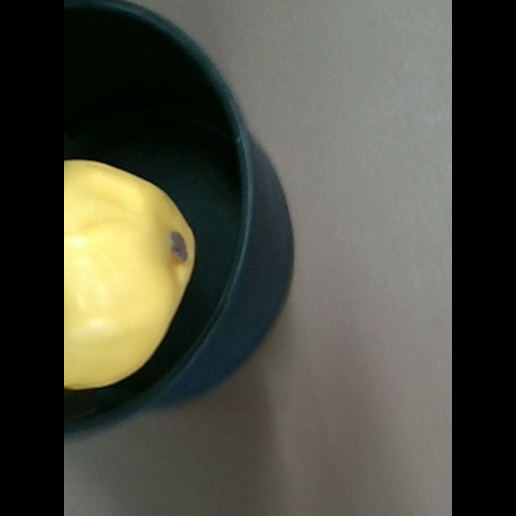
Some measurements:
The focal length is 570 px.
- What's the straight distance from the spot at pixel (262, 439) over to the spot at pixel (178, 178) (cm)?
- 13.2 cm
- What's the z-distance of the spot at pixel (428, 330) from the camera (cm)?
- 25.1 cm
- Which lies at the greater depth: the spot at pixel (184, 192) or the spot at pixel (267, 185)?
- the spot at pixel (184, 192)
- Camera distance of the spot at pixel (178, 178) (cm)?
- 27.9 cm
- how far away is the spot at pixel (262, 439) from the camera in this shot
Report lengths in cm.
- 26.2 cm
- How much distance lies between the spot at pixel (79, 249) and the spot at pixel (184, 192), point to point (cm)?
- 15.6 cm
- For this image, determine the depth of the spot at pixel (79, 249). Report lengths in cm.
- 12.3 cm
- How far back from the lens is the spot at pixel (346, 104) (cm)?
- 28.3 cm
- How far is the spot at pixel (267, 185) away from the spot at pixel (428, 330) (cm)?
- 9.8 cm
